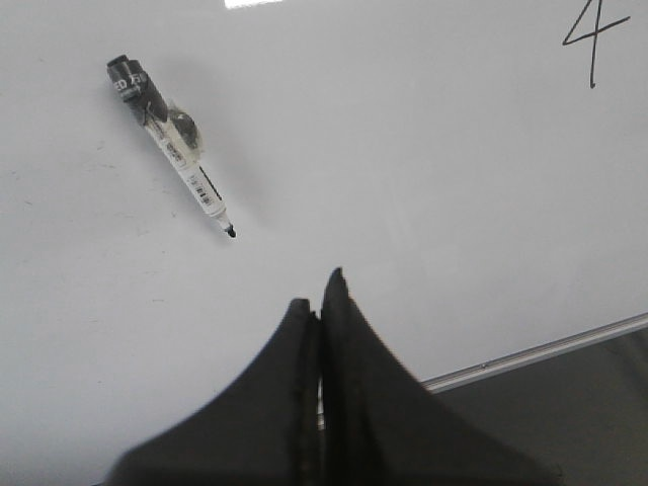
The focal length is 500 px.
Depth-wise, the surface at (x=513, y=324) or the surface at (x=250, y=167): which comes first?
Answer:
surface at (x=250, y=167)
Is the surface at (x=495, y=134) nearer the camera than the surface at (x=550, y=404) is? Answer yes or no.
Answer:
yes
So how far is the surface at (x=291, y=68) from the surface at (x=513, y=324)? Use cm. Digits only.
Answer:
31.3
Give an estimate of the distance between the surface at (x=550, y=404) and the surface at (x=495, y=134). Use cm. Digits only.
Answer:
96.7
Do you think the surface at (x=484, y=298) or the surface at (x=291, y=68) is closer to the camera?
Answer:
surface at (x=291, y=68)
